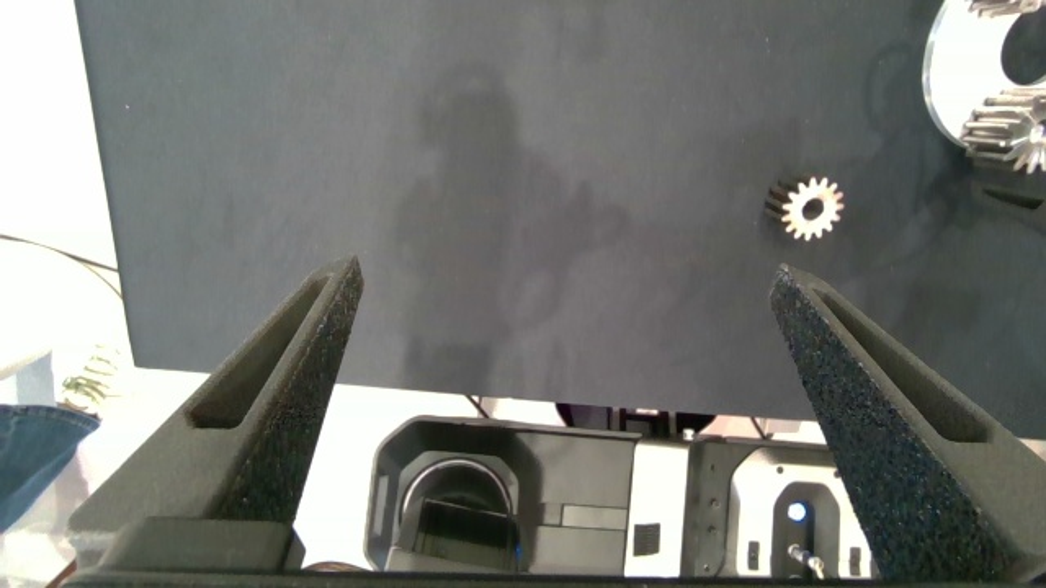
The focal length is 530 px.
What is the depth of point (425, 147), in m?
0.346
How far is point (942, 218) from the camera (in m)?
0.382
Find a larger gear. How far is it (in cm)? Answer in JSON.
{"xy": [1004, 131], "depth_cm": 34.1}
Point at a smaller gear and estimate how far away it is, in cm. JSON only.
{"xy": [804, 203], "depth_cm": 34.8}
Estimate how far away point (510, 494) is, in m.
0.458
